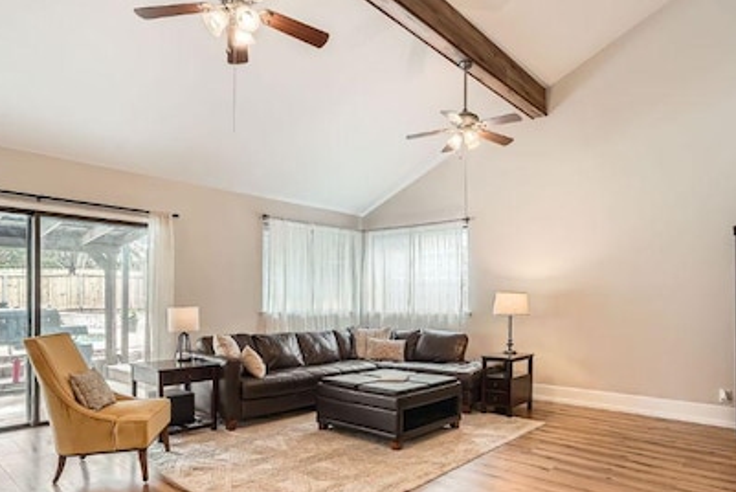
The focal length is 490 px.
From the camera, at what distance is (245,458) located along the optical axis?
374 centimetres

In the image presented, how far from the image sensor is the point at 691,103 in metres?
5.12

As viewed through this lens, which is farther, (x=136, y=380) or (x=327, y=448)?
(x=136, y=380)

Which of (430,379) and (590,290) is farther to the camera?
(590,290)

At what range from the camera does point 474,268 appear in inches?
262

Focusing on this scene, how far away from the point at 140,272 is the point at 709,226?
19.6ft

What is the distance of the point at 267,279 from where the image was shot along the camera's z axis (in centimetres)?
668

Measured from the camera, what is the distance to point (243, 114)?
204 inches

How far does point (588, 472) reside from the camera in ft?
11.2

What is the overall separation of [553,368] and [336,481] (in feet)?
11.6

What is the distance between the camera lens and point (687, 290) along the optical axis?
497 centimetres

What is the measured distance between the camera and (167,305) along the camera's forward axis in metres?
5.52

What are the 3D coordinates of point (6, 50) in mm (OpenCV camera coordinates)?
(-2628, -1399, 3736)

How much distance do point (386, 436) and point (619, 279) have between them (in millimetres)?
3190

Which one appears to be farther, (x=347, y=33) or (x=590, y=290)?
(x=590, y=290)

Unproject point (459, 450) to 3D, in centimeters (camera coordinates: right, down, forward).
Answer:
(75, 169, 392)

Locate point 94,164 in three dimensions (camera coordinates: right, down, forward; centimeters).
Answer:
(-283, -82, 521)

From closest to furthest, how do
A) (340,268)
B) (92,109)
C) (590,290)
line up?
(92,109), (590,290), (340,268)

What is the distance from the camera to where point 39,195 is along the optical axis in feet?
15.7

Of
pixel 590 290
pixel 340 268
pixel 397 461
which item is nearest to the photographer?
pixel 397 461

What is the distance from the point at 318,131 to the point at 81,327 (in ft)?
11.0

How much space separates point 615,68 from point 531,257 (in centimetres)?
226

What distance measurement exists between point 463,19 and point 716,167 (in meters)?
2.86
